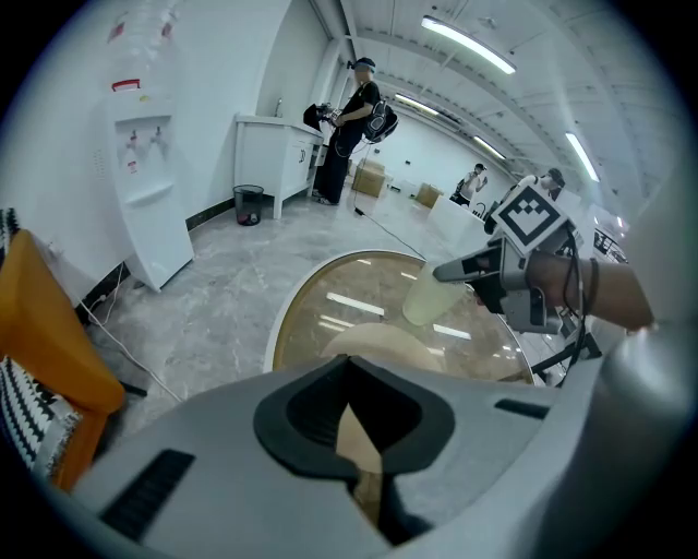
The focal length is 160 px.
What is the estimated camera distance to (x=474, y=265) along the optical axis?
18.1cm

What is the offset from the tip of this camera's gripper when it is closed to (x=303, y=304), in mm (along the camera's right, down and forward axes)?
(-79, -9, 153)

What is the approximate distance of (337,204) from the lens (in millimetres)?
2083

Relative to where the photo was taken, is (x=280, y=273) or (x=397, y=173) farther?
(x=397, y=173)

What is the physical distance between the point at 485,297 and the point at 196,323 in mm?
906

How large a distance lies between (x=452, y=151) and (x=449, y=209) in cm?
364.6

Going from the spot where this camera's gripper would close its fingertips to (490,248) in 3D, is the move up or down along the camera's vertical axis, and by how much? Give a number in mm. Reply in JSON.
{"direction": "up", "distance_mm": 87}

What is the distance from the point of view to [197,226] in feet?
3.188

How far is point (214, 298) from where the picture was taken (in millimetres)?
647

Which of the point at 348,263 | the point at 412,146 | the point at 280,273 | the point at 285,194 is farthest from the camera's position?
the point at 412,146

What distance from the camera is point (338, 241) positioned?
1.359 meters

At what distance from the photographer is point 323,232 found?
141.5cm

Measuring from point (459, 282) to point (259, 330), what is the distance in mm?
704

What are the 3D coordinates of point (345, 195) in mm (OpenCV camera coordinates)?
(-31, -1341, 2587)

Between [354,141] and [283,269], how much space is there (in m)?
1.605

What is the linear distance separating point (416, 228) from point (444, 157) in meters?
4.464

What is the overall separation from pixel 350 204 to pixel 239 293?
2.020m

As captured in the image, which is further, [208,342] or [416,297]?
[208,342]

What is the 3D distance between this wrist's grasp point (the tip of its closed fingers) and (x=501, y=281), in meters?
0.178

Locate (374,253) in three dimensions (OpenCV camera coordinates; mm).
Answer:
(73, -60, 431)

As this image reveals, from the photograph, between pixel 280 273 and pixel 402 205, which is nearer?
pixel 280 273

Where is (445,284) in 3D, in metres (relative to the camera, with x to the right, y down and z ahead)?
(0.148, 0.012, 0.227)

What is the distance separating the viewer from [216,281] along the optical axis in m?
0.718

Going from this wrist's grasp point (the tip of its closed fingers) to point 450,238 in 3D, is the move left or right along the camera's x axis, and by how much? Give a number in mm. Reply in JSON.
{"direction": "right", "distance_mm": 1790}

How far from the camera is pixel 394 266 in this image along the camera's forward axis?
18.64 inches

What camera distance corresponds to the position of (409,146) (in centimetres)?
449.4

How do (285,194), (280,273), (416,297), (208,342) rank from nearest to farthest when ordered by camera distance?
(416,297) → (208,342) → (280,273) → (285,194)
